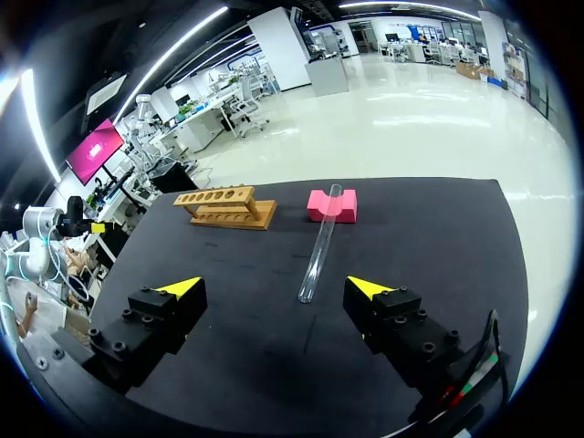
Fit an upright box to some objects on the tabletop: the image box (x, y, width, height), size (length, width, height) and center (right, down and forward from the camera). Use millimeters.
- pink block: [308, 189, 49, 35]; [78, 42, 38]; [71, -20, 326] mm

